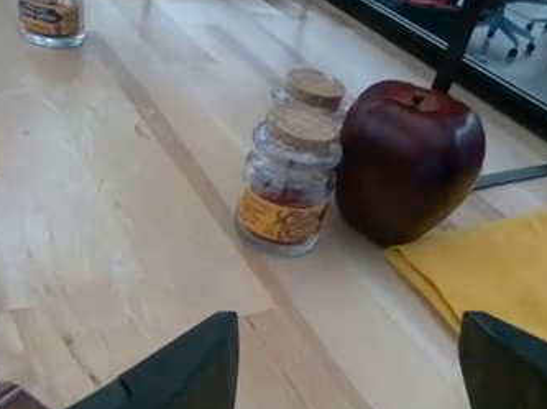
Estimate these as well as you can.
**Question:** Counting objects from the left edge of the photo, would the dark red apple be counted before the cork-topped spice jar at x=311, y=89?
**Answer:** no

**Question:** With the gripper at the image centre, which of its sides is less likely to bump the dark red apple, right or left?
**Answer:** left

